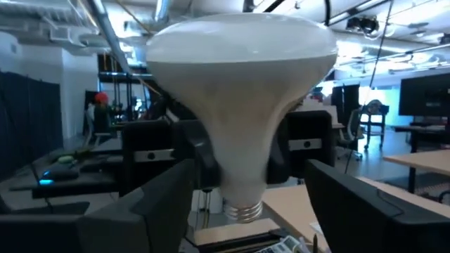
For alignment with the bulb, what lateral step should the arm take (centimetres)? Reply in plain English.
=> The horizontal offset in the image from the tool tip to the bulb is 0.7cm to the left.
